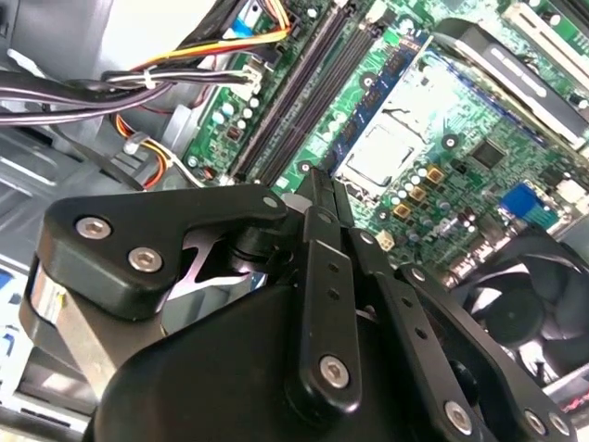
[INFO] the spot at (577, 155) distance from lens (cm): 19.2
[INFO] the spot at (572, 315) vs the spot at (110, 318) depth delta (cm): 12.0
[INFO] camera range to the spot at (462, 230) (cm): 30.2
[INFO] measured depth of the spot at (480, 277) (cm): 26.1
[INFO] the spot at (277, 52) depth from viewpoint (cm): 21.4
